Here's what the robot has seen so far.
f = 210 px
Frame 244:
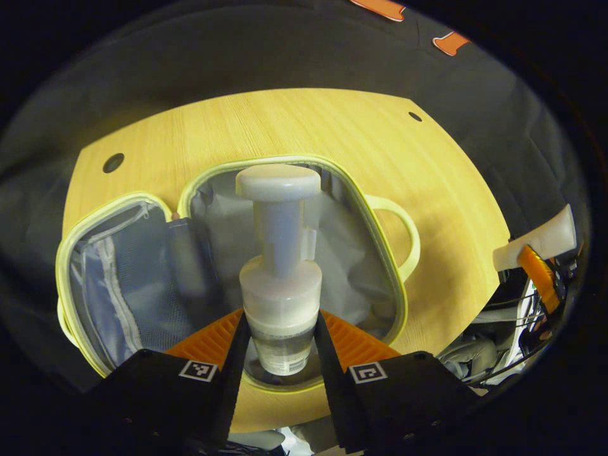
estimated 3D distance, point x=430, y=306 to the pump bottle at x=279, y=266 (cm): 35.3
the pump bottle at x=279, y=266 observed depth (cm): 9.9
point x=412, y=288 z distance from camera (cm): 30.7
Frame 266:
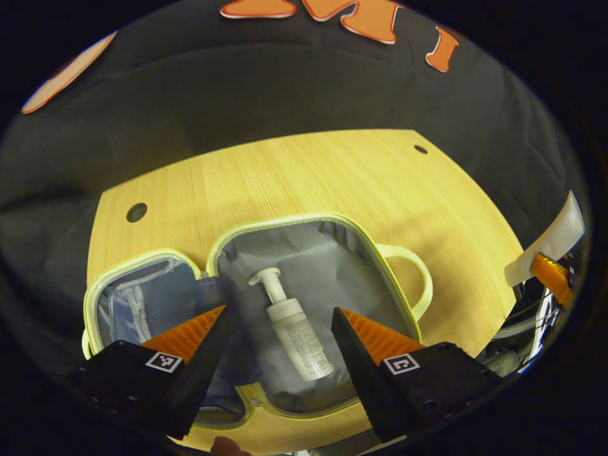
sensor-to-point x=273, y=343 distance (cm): 24.7
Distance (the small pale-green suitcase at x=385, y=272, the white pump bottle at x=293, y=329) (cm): 15.3
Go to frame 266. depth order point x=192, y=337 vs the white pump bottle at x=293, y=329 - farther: white pump bottle at x=293, y=329
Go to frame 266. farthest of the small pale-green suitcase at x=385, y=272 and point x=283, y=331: small pale-green suitcase at x=385, y=272
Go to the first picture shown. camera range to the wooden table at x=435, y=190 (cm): 42.9
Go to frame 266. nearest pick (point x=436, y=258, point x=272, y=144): point x=436, y=258
